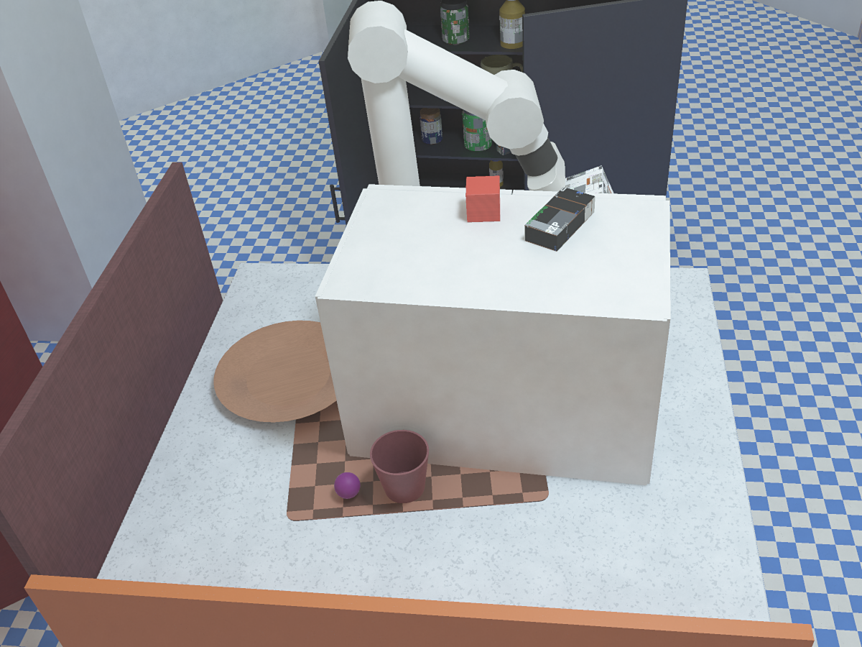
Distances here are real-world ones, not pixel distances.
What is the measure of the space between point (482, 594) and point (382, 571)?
146 millimetres

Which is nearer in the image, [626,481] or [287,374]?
[626,481]

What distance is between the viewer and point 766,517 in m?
2.02

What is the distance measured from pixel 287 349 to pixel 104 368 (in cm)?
32.7

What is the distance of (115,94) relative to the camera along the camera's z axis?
12.015ft

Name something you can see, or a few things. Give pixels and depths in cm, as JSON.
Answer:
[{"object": "cube", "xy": [483, 199], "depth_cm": 131.0}, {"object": "ball", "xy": [347, 485], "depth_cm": 135.3}]

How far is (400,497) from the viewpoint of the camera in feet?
4.43

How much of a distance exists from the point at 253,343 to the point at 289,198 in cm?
161.0

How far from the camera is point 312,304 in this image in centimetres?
174.5

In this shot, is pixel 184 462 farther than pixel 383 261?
Yes

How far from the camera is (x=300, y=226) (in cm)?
303.7

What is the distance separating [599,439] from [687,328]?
40.3cm

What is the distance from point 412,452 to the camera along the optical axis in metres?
1.38

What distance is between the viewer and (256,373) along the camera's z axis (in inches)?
63.02

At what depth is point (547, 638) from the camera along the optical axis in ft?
3.54

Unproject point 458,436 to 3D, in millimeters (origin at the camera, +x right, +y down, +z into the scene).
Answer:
(42, 171, 1362)

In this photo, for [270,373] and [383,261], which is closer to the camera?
[383,261]

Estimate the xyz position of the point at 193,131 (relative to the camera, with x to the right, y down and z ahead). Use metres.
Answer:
(-0.949, -0.768, 3.609)
